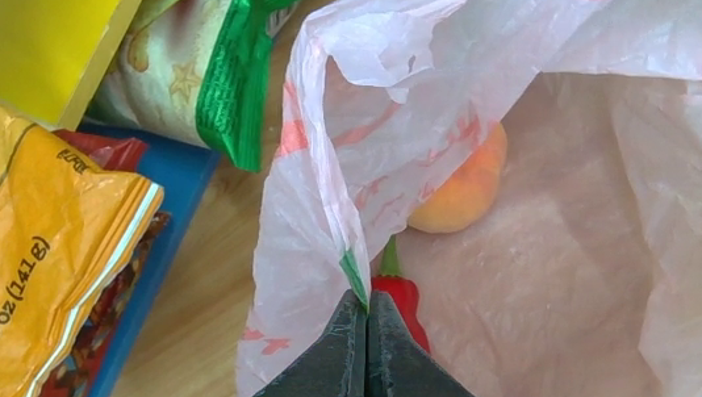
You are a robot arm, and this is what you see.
the camera and point x=355, y=308 more than 26 cm apart? -> no
Who is nearer to the camera, point x=401, y=259 or point x=51, y=157? -> Between point x=401, y=259 and point x=51, y=157, the one more in the foreground is point x=51, y=157.
State how much farther from the camera point x=647, y=280 is than point x=358, y=308. -> Subtracting the depth of point x=358, y=308 from that of point x=647, y=280 gives 19.8 cm.
